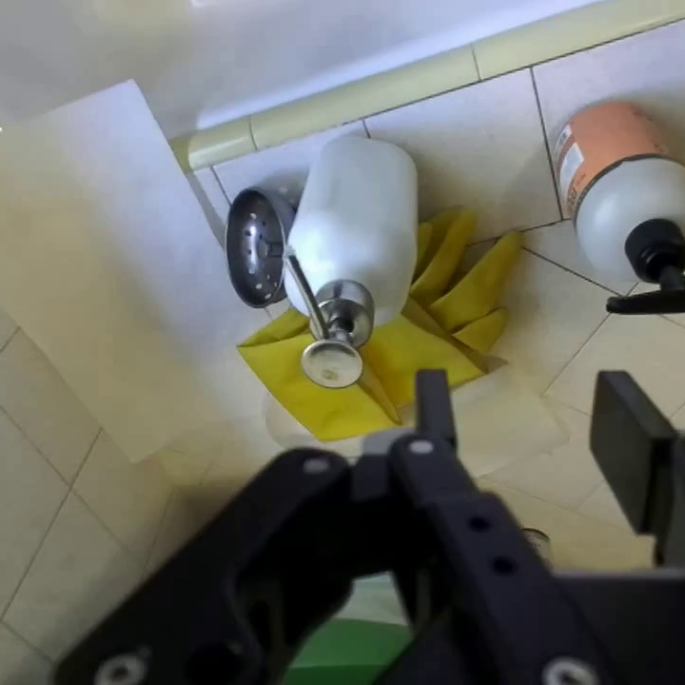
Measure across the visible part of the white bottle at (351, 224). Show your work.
Real size ≈ 6.8 cm
Endpoints: (298, 208), (415, 245)
Size in pixels = √((415 - 298)² + (245 - 208)²) = 123 px
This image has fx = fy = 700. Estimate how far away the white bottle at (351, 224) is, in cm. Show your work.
Distance from the camera = focal length · real size / size in pixels = 700 · 6.8 / 123 = 38.7 cm
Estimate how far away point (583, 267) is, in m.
0.51
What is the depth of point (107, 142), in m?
0.46
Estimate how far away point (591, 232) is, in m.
0.36
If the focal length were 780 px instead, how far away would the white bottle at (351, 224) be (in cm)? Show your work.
Distance from the camera = focal length · real size / size in pixels = 780 · 6.8 / 123 = 43.1 cm
